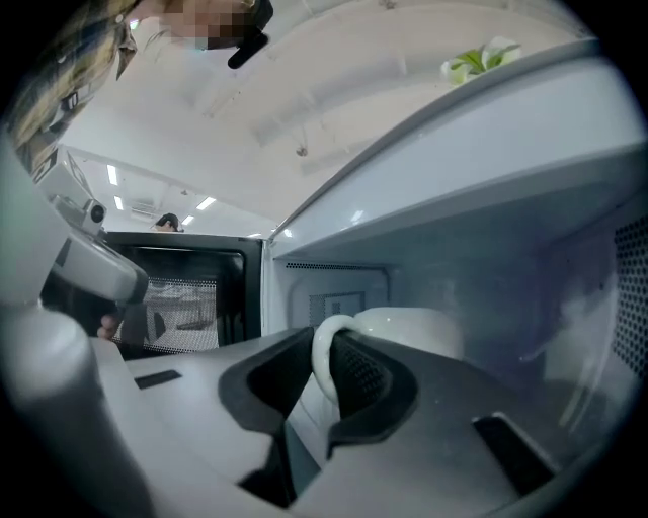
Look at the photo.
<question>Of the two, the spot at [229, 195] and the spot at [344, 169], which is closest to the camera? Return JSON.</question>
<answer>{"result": "spot at [344, 169]"}</answer>
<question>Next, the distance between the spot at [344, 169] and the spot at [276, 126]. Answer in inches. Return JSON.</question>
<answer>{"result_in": 131.4}</answer>
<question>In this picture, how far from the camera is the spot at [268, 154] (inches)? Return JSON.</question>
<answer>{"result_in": 111.2}</answer>
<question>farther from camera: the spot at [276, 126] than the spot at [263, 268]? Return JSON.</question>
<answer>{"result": true}</answer>
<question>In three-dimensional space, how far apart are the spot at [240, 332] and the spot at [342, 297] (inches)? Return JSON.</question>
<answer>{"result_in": 6.9}</answer>
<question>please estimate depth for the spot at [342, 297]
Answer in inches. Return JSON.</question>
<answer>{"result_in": 10.7}</answer>
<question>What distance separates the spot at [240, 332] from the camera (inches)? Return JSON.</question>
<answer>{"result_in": 7.0}</answer>
